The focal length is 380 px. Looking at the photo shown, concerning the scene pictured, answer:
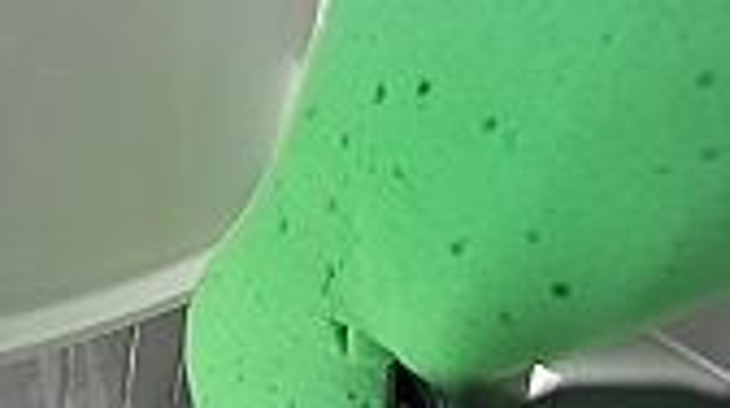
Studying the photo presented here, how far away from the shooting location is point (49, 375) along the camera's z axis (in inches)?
18.77

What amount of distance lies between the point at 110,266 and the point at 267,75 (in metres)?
0.111

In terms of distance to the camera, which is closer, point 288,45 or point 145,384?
point 288,45

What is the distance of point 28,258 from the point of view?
15.2 cm

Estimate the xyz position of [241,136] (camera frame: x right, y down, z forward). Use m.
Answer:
(-0.054, -0.034, 0.182)

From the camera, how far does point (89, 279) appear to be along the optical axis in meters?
0.165

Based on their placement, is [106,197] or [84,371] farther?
[84,371]

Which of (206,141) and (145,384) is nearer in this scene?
(206,141)

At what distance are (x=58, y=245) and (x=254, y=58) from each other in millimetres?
115

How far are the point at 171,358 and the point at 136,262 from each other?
0.502 meters

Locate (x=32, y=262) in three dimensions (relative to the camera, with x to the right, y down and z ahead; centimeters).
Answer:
(-13.1, 2.2, 15.3)

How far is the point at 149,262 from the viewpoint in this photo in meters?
0.176

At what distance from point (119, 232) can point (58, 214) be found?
23 mm

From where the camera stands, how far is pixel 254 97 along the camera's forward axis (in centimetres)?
17.8

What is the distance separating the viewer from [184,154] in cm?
17.3

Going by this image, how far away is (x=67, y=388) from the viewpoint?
0.501 meters

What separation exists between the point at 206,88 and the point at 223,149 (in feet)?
0.092

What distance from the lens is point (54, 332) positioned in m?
0.150

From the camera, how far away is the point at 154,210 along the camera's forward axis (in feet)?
0.566

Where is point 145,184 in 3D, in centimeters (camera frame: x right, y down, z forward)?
(-9.3, -1.0, 16.9)

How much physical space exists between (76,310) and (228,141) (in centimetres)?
9.7
